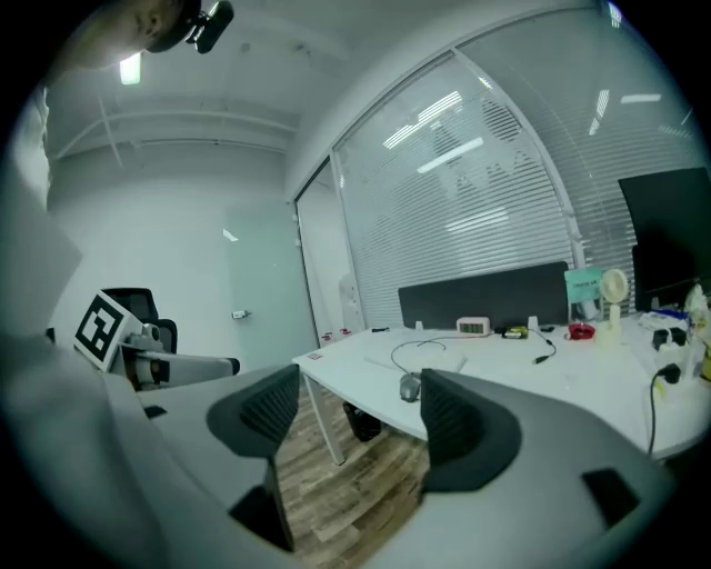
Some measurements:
The spot at pixel 448,308 sits 74.3cm from the camera.
The actual distance between the spot at pixel 258,365 and the spot at pixel 357,331 is close to 140.2cm.
Comparing the spot at pixel 506,307 with the spot at pixel 383,217, the object at greater depth is the spot at pixel 383,217.
Between the spot at pixel 470,258 and the spot at pixel 258,365, the object deeper in the scene is the spot at pixel 258,365.
